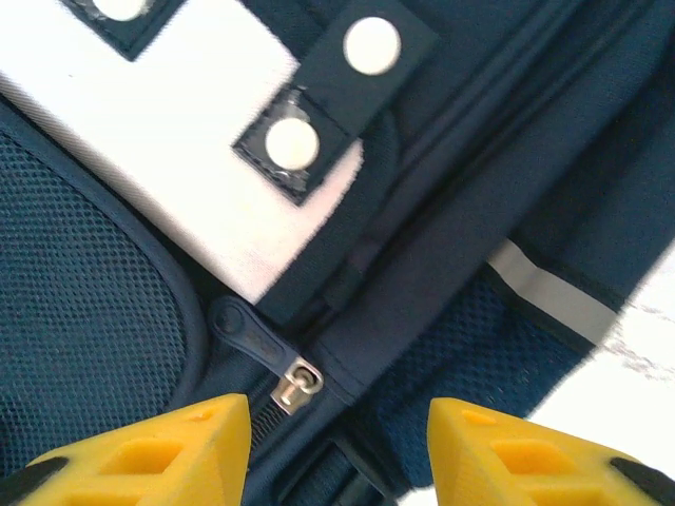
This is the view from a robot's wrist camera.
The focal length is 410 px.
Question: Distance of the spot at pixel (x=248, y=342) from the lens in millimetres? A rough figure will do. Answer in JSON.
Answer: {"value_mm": 121}

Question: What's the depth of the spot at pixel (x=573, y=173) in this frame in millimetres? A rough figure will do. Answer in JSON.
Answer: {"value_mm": 126}

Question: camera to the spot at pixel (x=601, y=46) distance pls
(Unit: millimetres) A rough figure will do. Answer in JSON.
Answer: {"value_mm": 117}

